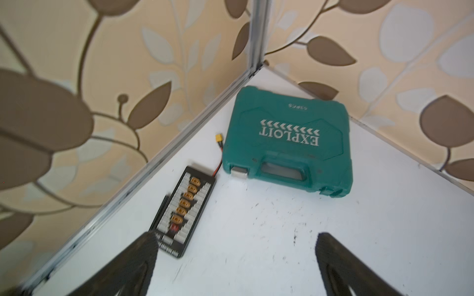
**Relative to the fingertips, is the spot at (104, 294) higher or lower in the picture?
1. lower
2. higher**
1

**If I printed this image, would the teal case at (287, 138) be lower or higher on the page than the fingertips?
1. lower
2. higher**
2

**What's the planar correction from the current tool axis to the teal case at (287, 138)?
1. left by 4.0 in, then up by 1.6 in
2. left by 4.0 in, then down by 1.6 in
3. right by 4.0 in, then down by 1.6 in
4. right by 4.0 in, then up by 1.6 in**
3

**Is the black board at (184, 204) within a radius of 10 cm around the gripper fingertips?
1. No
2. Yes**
1

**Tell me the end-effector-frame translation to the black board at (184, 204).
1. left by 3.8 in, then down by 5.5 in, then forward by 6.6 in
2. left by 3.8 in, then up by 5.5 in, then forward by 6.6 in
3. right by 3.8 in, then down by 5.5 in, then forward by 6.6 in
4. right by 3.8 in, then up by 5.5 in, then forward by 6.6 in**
1

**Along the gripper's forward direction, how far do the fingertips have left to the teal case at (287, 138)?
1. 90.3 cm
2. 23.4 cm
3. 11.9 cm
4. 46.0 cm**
2

